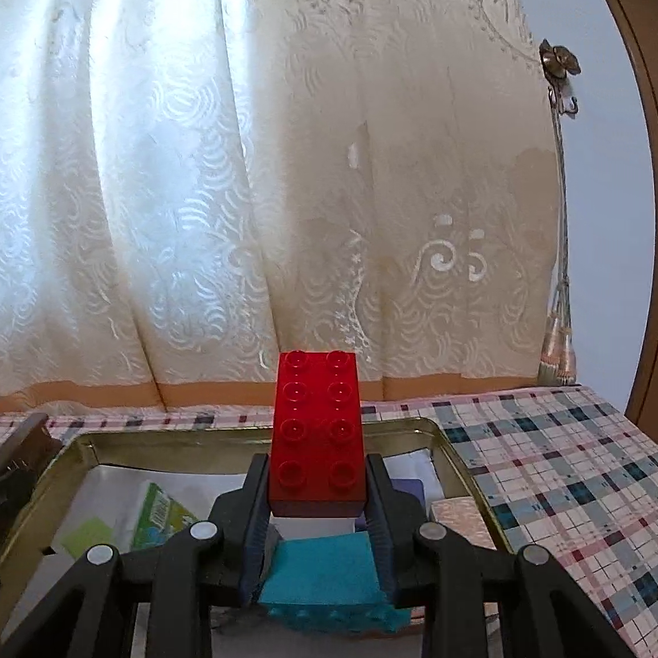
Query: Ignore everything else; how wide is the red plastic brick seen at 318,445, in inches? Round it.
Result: Around 1 in.
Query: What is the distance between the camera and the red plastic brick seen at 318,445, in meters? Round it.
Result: Around 0.11 m.
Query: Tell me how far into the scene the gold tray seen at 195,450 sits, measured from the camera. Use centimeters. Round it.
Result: Around 26 cm.
